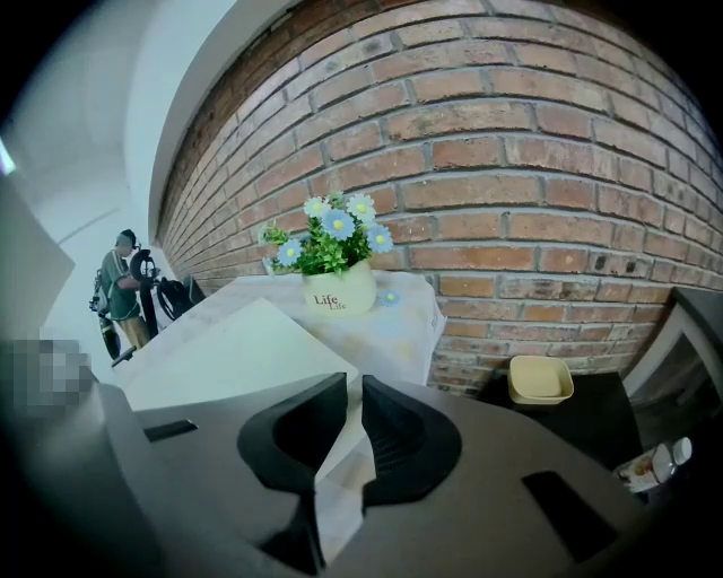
What's the camera's distance to the spot at pixel (389, 334)?
The camera is 8.8 in from the spot at pixel (389, 334).
Pick the nearer of the spot at pixel (498, 351) and the spot at pixel (399, 305).
The closer one is the spot at pixel (399, 305).
Estimate the depth separation of the spot at pixel (201, 273) relative to the spot at pixel (251, 272).
13.1 in behind.
Figure out the depth difference between the spot at pixel (253, 164) and the closer spot at pixel (373, 333)
That's about 5.1 in.
Distance, the spot at pixel (389, 334) to the spot at pixel (251, 272)?
~24.7 in
How far from the spot at pixel (373, 333) is the spot at pixel (253, 164)?
Somewhere around 20.4 in.
